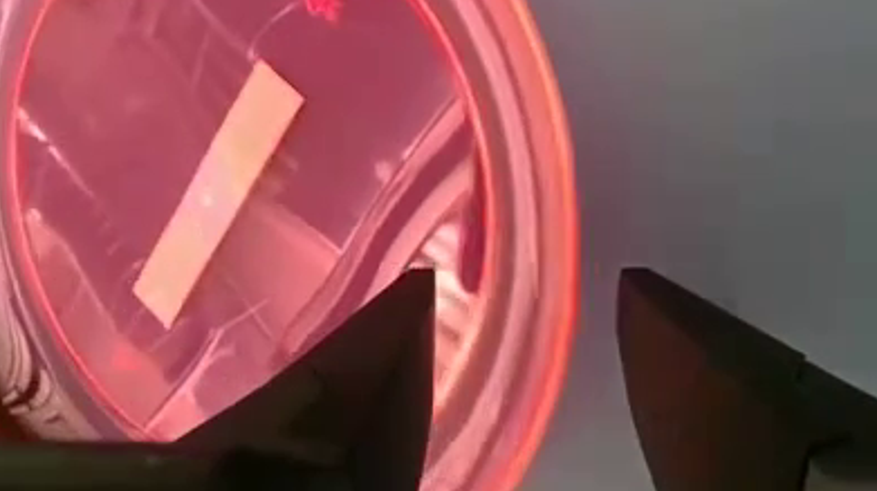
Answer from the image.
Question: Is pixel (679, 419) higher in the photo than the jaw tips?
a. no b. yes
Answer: a

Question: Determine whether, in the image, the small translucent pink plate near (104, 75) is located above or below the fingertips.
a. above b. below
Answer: a

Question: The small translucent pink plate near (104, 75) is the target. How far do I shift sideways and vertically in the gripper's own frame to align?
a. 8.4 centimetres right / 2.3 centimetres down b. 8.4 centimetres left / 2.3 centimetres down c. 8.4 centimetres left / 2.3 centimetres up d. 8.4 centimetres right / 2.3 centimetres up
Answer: c

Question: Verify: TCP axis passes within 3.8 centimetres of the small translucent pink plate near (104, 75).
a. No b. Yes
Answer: a

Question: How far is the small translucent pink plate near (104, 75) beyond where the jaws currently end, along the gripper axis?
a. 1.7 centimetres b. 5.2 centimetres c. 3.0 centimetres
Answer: b

